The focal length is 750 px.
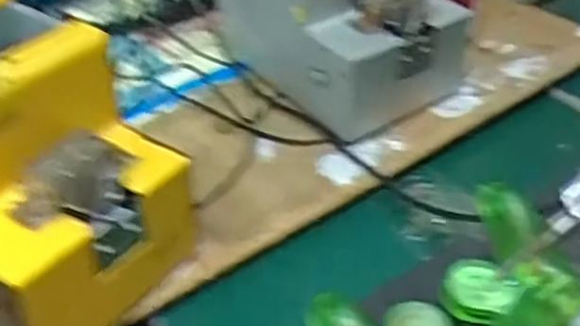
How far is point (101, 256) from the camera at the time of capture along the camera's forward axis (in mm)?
413

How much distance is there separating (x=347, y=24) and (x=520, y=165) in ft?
0.578

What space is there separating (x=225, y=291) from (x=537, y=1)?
0.499m

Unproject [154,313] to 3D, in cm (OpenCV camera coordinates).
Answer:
(-8.1, 9.0, 46.2)

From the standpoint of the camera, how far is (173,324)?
46.3cm

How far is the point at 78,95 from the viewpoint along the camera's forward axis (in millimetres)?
438

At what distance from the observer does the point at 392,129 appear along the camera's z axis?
58.4 cm

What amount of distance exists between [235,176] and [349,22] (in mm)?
145

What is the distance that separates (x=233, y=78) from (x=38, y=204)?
0.273 metres

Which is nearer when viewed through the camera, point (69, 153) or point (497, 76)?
point (69, 153)

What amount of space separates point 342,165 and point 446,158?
3.29 inches

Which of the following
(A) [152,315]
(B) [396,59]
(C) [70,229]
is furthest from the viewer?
(B) [396,59]

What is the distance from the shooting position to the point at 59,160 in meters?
0.401

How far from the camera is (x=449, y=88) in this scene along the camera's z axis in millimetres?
608

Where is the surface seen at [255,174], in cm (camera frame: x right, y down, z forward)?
(-2.5, 0.8, 56.2)

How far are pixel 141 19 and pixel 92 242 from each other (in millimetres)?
330

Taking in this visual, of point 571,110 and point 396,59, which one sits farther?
point 571,110

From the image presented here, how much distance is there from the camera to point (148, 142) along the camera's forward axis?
17.79 inches

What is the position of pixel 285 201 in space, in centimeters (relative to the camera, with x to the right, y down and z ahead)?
(-0.3, 2.7, 53.3)

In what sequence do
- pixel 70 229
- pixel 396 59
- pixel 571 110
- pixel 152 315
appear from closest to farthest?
pixel 70 229
pixel 152 315
pixel 396 59
pixel 571 110

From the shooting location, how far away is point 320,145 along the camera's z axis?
0.574 metres

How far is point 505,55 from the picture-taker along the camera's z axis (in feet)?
2.236

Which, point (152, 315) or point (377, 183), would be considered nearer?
point (152, 315)
